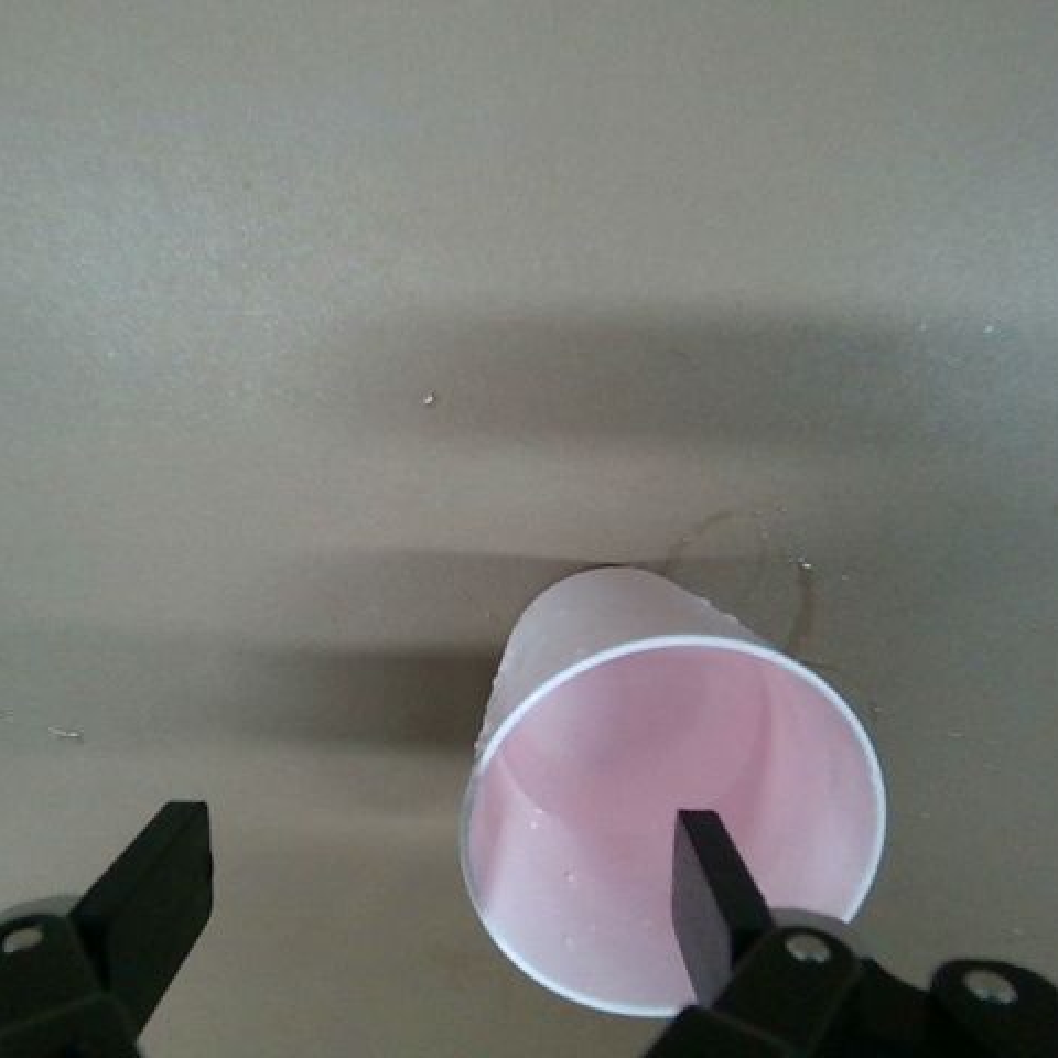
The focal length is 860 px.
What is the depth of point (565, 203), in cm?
20.4
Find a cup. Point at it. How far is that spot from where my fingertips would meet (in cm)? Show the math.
Where the fingertips would meet: at (442, 861), depth ≈ 16.4 cm
Cup: at (644, 706), depth ≈ 23.4 cm
Forward = object depth - fingertip depth = 23.4 - 16.4 = 7.0 cm
Right of the fingertips ≈ 5.1 cm
Down from the fingertips ≈ -1.6 cm
Straight-line distance = √(forward² + right² + down²) = √(7.0² + 5.1² + (-1.6)²) = 8.8 cm
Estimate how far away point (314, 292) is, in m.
0.207
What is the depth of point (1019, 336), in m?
0.213
